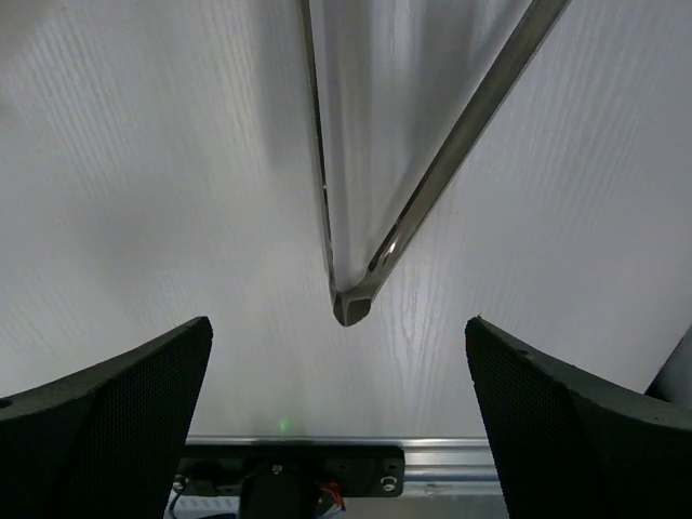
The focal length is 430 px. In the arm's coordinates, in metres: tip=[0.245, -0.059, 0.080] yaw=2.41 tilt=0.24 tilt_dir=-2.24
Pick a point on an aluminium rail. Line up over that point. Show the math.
Aluminium rail: at (433, 442)
Going straight down, the gripper lands at: (339, 224)
Gap right in the picture ≈ 0.073 m
Gap up in the picture ≈ -0.199 m
Picture right, in the arm's axes = (cos(yaw), sin(yaw)) = (cos(2.41), sin(2.41)) = (-0.744, 0.668)
Picture up, in the arm's axes = (-sin(yaw), cos(yaw)) = (-0.668, -0.744)
Move = gap right × picture right + gap up × picture up = 0.073 × (-0.744, 0.668) + (-0.199) × (-0.668, -0.744) = (0.079, 0.197) m
New position = tip + move = (0.245, -0.059) + (0.079, 0.197) = (0.324, 0.138) m
Distance to move = √(0.079² + 0.197²) = 0.212 m
Lined up already (within 0.02 m)? 0.212 ≥ 0.02, so no
